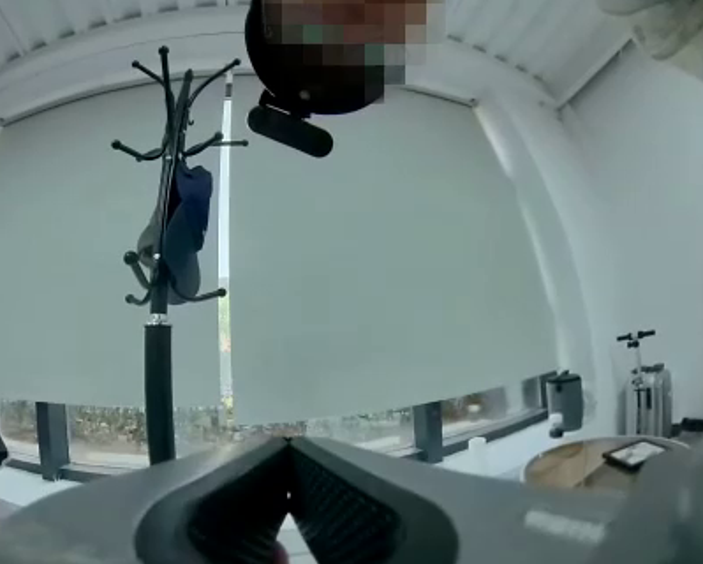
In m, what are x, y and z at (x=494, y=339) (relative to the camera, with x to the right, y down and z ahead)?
(0.696, 0.262, 1.258)

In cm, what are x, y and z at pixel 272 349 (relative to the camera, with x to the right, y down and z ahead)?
(-28.0, 24.8, 90.9)

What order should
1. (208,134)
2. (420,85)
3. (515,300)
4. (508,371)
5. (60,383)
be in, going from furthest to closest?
(420,85), (515,300), (508,371), (208,134), (60,383)

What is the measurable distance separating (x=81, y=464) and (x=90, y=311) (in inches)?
28.58

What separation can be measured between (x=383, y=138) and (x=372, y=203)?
0.455 meters

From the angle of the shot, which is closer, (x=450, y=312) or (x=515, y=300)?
(x=450, y=312)

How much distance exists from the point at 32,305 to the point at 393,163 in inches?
72.60

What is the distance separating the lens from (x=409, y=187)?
4.399 ft

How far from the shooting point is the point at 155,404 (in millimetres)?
336

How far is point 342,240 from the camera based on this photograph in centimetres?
112.9

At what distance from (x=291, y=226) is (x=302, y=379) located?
615 millimetres

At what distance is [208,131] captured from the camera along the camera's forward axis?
1091 mm

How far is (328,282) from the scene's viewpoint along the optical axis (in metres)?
1.054

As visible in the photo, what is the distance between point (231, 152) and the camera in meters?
1.091

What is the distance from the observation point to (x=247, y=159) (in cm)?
110.4

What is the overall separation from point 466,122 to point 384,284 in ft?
4.652

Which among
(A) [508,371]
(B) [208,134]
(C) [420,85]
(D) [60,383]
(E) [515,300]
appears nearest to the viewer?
(D) [60,383]

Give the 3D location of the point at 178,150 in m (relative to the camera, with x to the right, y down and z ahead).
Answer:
(-0.365, -0.306, 0.477)

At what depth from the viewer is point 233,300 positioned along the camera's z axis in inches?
35.86

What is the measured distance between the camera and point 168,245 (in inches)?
15.08

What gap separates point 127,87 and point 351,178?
1.456m

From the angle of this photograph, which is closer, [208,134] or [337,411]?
[337,411]
